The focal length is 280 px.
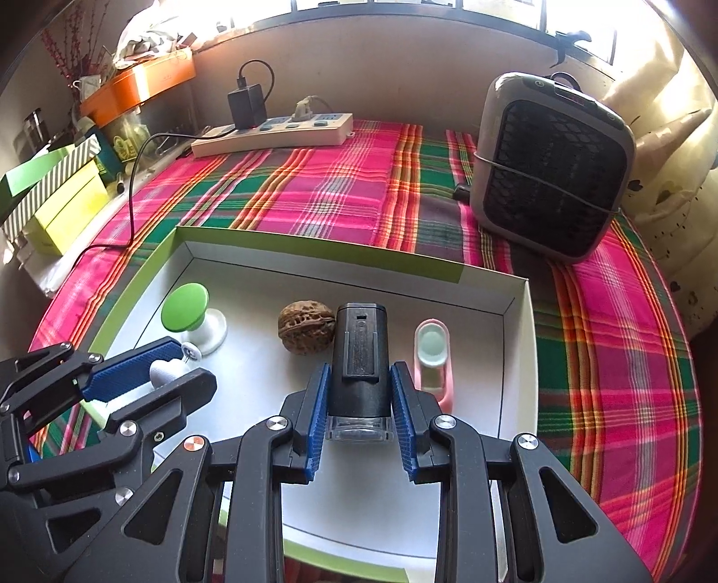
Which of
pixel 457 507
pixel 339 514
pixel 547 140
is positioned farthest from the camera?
pixel 547 140

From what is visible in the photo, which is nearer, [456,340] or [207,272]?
[456,340]

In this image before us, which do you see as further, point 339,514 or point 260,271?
point 260,271

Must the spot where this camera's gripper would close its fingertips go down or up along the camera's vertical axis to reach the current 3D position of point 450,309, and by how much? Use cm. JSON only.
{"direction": "up", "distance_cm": 3.2}

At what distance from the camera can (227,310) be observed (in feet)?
0.548

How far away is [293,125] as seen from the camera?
12.21 inches

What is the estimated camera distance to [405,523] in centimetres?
9.5

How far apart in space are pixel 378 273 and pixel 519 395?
0.328 feet

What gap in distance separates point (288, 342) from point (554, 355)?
0.160 m

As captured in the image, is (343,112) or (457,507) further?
(343,112)

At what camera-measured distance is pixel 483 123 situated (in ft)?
0.486

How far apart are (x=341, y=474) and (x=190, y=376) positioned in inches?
3.17

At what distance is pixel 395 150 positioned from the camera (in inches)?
11.81

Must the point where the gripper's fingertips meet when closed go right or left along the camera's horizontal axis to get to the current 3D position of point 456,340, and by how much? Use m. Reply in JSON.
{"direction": "right", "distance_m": 0.055}

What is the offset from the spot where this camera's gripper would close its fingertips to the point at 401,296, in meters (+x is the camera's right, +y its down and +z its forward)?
(0.026, -0.039, 0.036)

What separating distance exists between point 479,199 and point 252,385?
0.196m

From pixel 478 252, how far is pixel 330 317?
125 millimetres

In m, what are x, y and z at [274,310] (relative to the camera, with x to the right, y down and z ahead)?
(-0.051, 0.006, 0.165)

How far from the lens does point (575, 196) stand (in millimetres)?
131

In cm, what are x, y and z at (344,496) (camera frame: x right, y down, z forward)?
(-0.5, 9.0, 10.4)

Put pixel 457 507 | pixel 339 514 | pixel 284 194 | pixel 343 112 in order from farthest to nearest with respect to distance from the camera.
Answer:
pixel 343 112 > pixel 284 194 > pixel 339 514 > pixel 457 507

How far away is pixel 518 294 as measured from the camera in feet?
0.440

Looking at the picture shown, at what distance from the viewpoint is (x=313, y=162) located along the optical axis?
0.284m

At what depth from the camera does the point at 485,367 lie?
0.137 m

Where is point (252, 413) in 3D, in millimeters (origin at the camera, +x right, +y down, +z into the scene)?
(-54, 58, 129)

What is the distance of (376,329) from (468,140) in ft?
1.170

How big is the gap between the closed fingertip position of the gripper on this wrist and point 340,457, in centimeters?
4.1
